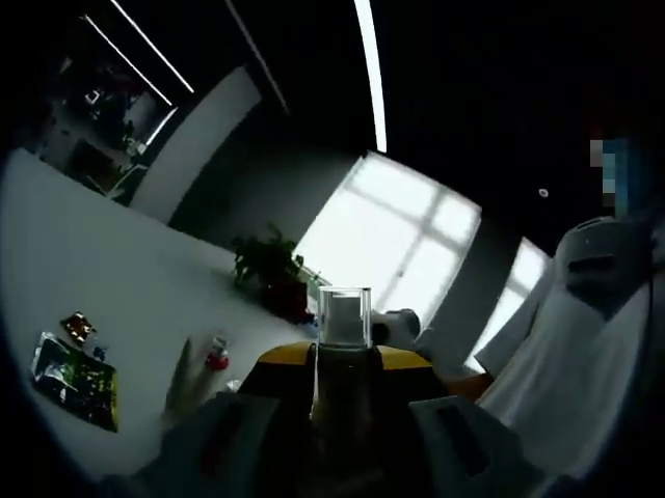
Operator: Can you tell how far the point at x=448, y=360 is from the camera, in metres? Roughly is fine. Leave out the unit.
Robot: 2.00
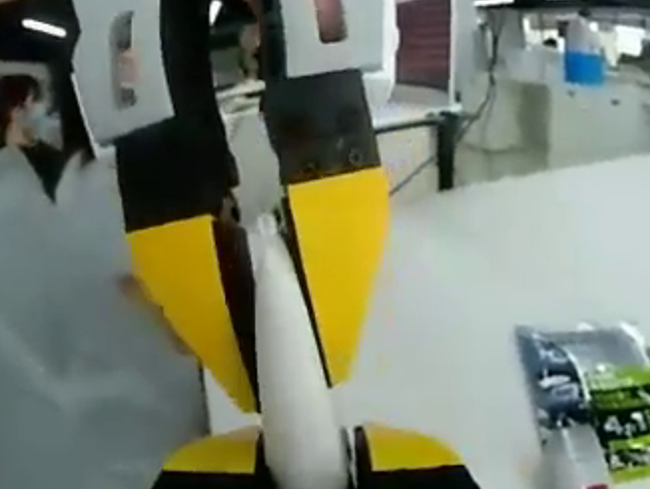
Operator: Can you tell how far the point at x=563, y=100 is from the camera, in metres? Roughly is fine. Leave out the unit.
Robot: 2.43
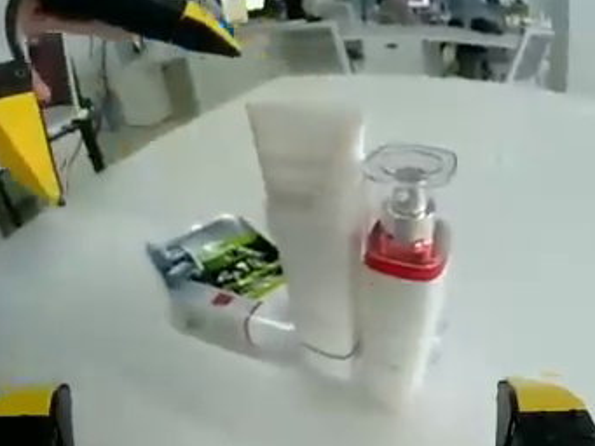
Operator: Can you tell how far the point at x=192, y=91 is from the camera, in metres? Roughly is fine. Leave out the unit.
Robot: 2.95
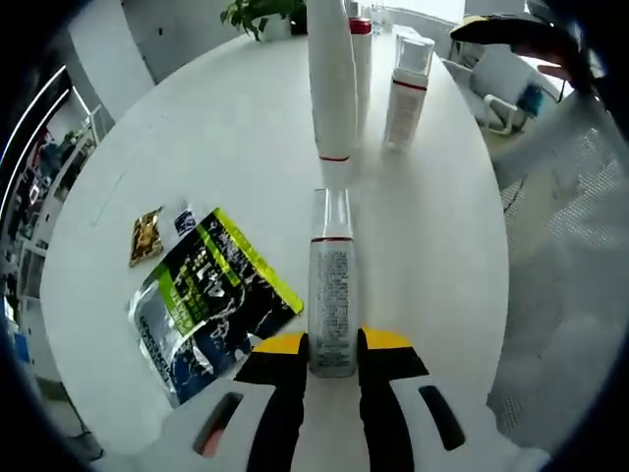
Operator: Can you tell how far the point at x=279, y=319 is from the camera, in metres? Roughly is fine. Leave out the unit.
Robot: 0.14
